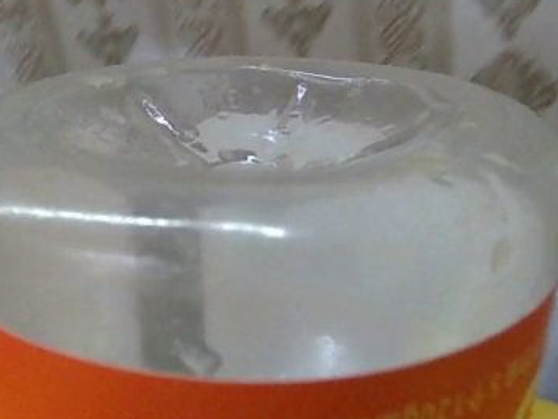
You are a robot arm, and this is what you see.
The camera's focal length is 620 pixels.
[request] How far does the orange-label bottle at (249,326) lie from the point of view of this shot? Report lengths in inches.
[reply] 1.8 inches
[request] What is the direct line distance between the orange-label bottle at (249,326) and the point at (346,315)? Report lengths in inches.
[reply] 0.3 inches
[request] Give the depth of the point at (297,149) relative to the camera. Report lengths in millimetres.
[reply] 96 millimetres
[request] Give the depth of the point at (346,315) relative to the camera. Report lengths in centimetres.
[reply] 4.7 centimetres
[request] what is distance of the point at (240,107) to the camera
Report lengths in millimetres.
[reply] 99 millimetres
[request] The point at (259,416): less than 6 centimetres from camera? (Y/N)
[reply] Y
